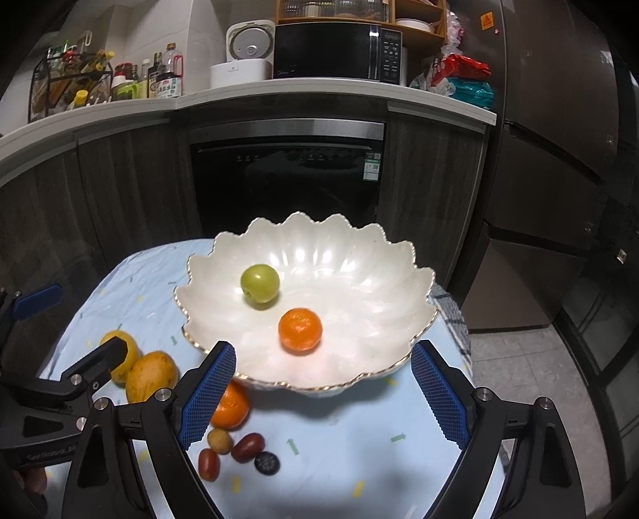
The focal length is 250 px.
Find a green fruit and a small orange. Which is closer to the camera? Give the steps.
Green fruit: at (260, 282), depth ≈ 28.1 cm
Small orange: at (300, 328), depth ≈ 23.1 cm
Depths: 23.1 < 28.1
Closer to the camera: small orange
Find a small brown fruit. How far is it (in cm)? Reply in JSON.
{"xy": [219, 440], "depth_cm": 15.2}
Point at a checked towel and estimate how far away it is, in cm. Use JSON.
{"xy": [451, 315], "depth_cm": 29.9}
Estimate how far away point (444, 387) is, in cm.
7.4
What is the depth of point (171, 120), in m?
0.531
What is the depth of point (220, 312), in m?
0.270
